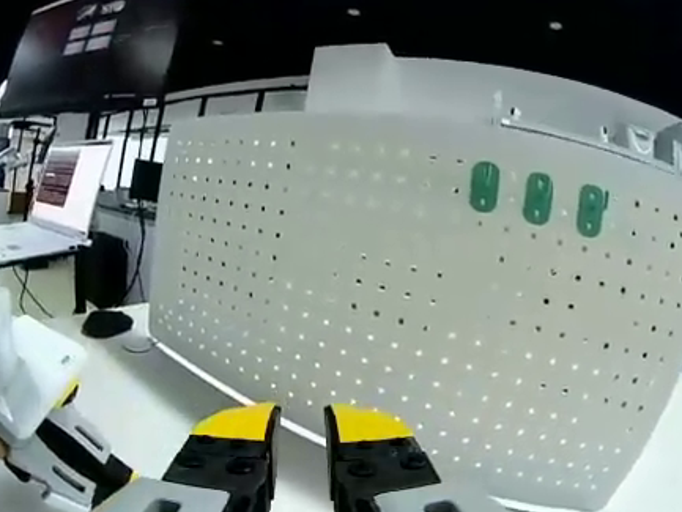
distance camera to the surface at column 48, row 366 = 115 mm.
lens-to-surface at column 153, row 394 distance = 357 mm.
the surface at column 207, row 301/the surface at column 41, row 183 farther from lens = The surface at column 41, row 183.
est. distance the surface at column 448, row 107 to the surface at column 41, row 183 = 2791 mm.
the surface at column 448, row 107 camera depth = 2537 mm.
the surface at column 107, row 71 depth value = 501 mm.
depth at the surface at column 115, row 55 = 498 mm.
